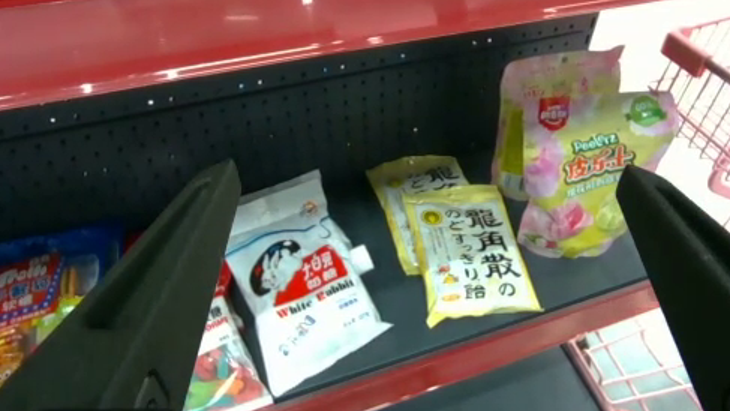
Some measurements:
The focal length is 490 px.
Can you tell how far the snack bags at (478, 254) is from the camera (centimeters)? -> I'd estimate 57.6 centimeters.
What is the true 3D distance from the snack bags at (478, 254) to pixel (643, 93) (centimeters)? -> About 25.3 centimeters.
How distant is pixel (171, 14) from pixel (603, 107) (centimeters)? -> Somewhere around 45.8 centimeters.
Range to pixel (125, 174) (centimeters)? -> Looks like 60.1 centimeters.
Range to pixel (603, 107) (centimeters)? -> Close to 51.3 centimeters.
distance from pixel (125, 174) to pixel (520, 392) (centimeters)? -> Roughly 72.7 centimeters.
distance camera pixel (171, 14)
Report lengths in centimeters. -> The camera is 20.3 centimeters from pixel (171, 14).
